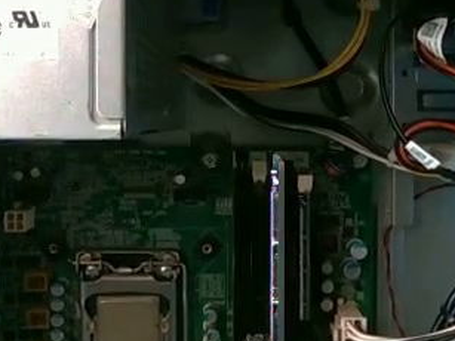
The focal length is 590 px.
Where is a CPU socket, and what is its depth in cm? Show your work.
Location: (131, 292)
Opposite edges: (82, 323), (178, 323)
Size in pixels = 178 - 82 = 96 px
Actual size ≈ 4.6 cm
Distance = focal length * actual size / size in pixels = 590 * 4.6 / 96 = 28.3 cm
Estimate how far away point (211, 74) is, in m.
0.268
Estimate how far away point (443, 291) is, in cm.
30.1
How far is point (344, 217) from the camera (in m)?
0.286
